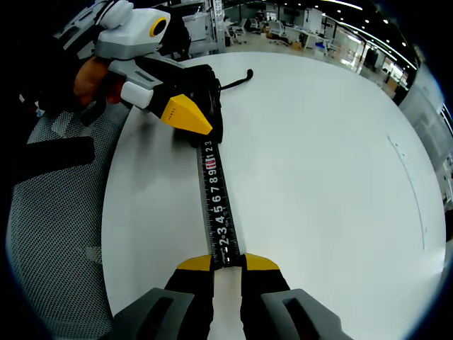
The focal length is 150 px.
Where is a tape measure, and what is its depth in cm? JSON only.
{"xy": [219, 222], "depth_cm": 11.7}
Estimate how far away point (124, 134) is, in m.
0.219
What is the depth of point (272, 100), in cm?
22.1
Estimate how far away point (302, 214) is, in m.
0.132
